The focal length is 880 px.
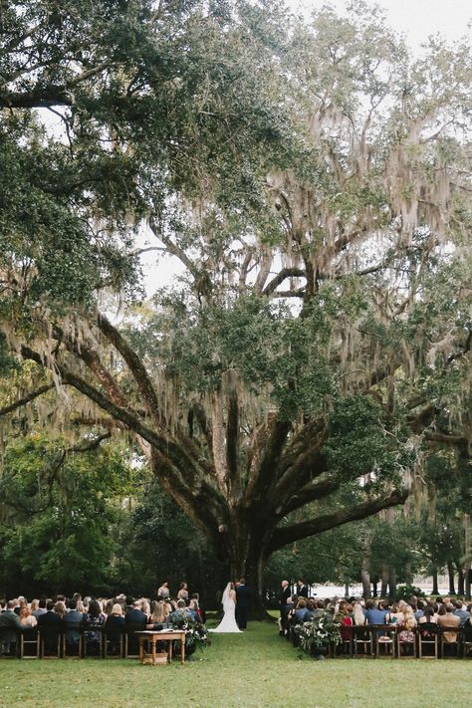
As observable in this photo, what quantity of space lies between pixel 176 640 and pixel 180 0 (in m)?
9.02

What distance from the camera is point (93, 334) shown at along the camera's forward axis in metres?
18.3

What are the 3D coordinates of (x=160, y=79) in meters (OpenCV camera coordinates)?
(-0.92, -3.36, 10.73)

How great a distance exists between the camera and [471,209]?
55.1ft

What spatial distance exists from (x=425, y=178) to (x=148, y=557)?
56.2 feet

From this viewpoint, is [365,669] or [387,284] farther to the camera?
[387,284]

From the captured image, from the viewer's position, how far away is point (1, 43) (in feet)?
34.1

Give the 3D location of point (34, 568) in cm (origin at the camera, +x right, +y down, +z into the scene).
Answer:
(-618, 656, 2686)

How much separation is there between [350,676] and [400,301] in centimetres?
949

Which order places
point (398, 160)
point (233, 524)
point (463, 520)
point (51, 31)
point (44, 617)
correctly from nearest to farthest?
point (51, 31) < point (44, 617) < point (398, 160) < point (233, 524) < point (463, 520)

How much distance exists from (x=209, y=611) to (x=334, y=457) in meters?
11.2

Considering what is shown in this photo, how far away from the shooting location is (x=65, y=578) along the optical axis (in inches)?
1038

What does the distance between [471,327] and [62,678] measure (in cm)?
971

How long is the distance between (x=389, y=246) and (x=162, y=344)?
499cm

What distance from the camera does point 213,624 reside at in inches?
802

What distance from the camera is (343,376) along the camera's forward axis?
17.5 m

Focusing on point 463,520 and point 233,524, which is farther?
point 463,520

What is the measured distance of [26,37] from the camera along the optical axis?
10477 mm

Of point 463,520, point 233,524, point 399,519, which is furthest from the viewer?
point 399,519

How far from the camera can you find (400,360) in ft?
57.0

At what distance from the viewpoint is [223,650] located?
1448cm

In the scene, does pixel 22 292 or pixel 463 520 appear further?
pixel 463 520

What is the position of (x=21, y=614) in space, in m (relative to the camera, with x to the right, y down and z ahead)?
(-3.23, 3.93, 13.19)
